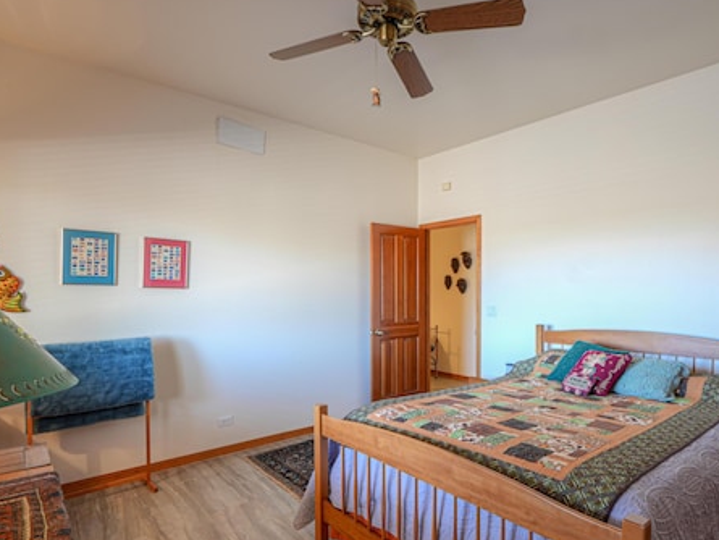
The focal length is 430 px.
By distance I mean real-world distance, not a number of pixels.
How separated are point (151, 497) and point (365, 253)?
2.81 meters

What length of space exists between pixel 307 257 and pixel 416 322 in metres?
1.48

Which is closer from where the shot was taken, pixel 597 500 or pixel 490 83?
pixel 597 500

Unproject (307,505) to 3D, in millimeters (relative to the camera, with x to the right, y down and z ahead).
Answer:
(-272, 1303, 2327)

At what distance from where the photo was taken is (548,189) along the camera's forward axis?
375cm

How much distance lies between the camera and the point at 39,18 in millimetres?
2732

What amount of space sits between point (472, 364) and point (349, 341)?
2.33m

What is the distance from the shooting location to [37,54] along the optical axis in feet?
10.3

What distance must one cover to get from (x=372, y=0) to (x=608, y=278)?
107 inches

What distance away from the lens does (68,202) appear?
10.4 ft

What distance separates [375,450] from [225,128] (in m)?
2.97

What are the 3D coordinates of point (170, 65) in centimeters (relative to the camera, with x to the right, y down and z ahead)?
(-127, -140, 320)

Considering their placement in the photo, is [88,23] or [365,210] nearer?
[88,23]

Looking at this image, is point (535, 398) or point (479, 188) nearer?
point (535, 398)

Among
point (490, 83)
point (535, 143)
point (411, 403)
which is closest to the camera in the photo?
point (411, 403)

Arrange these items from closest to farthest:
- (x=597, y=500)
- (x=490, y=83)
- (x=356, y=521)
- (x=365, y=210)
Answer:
(x=597, y=500), (x=356, y=521), (x=490, y=83), (x=365, y=210)

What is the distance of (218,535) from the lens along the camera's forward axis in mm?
2474

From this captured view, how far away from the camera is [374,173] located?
471 cm

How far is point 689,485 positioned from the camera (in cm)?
138

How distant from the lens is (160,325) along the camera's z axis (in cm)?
347

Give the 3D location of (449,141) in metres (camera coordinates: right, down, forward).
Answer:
(0.98, -1.34, 4.47)

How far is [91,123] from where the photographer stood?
3268mm

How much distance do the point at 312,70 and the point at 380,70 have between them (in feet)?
1.55
